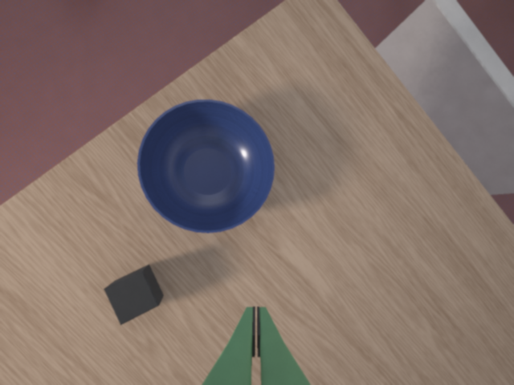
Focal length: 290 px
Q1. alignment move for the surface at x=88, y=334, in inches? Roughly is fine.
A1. Needs 8 inches to the left and 5 inches down to point at the surface at x=88, y=334.

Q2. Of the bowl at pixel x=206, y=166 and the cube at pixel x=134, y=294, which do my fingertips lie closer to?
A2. Nearer: the cube

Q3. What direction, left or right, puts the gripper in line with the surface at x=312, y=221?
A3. Easy: right.

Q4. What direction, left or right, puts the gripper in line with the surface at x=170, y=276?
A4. Left, no doubt.

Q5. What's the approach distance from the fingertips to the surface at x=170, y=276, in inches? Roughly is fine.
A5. 8 inches from the fingertips.

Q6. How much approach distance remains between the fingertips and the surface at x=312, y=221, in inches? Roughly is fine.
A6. The surface at x=312, y=221: 10 inches.

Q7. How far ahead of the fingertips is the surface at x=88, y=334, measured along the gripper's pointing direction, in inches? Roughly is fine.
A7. The surface at x=88, y=334: 7 inches.

